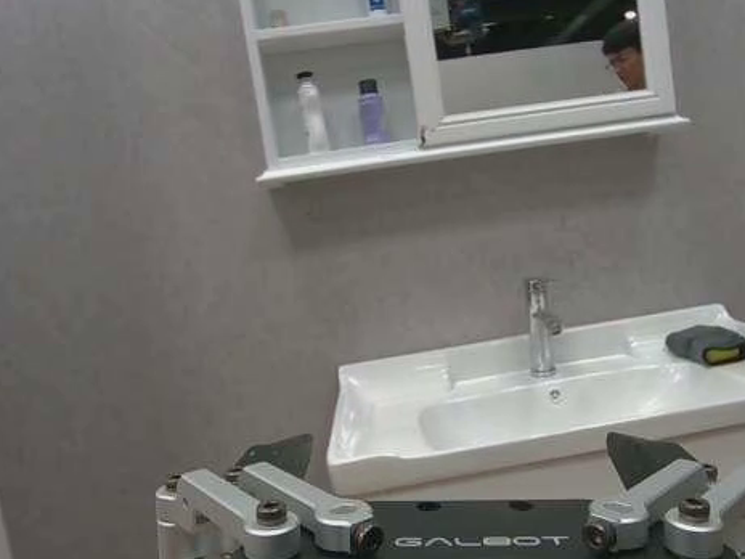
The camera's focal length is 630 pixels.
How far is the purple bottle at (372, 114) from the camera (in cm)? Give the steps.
Physical size ≈ 12.1 cm
Edge pixels: (367, 79), (377, 144)
Size in pixels = sqrt((377 - 367)^2 + (144 - 79)^2) = 66 px
Depth = focal length * physical size / size in pixels = 630 * 12.1 / 66 = 115.5 cm
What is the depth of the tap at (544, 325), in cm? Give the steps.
Physical size ≈ 18.9 cm
Edge pixels: (542, 279), (548, 375)
Size in pixels = sqrt((548 - 542)^2 + (375 - 279)^2) = 96 px
Depth = focal length * physical size / size in pixels = 630 * 18.9 / 96 = 124.0 cm
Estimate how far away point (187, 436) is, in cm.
124.1
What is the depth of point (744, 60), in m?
1.27
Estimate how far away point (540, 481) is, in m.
0.83
